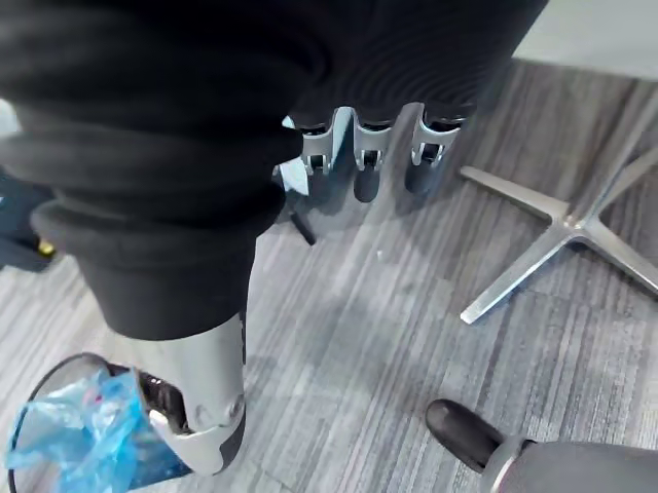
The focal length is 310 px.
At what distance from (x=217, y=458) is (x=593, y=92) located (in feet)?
3.079

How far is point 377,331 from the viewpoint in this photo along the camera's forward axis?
0.608m

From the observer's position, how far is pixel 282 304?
2.287 ft

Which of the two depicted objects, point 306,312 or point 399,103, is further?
point 306,312

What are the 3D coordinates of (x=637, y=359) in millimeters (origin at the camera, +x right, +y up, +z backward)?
(488, -158, -467)

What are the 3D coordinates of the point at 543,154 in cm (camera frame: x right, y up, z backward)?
(45.8, 21.2, -63.8)

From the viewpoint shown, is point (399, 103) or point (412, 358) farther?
point (412, 358)

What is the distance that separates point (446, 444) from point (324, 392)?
0.726ft

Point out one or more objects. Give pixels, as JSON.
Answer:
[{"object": "bag", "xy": [77, 437]}]

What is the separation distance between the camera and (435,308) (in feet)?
1.934

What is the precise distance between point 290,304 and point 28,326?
0.928 meters

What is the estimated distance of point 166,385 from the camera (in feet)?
0.209

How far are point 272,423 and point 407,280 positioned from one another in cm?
38.5

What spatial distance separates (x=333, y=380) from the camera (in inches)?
23.48

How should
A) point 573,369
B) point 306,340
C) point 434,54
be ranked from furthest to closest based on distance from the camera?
1. point 306,340
2. point 573,369
3. point 434,54

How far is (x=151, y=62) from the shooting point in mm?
34

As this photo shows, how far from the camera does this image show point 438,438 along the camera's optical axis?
1.667 ft

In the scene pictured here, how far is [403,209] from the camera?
703mm
